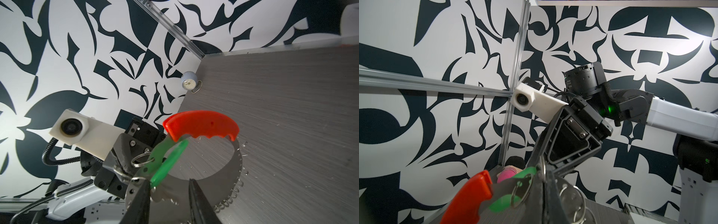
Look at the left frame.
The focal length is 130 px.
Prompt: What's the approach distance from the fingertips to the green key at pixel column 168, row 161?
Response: About 19 millimetres, forward only.

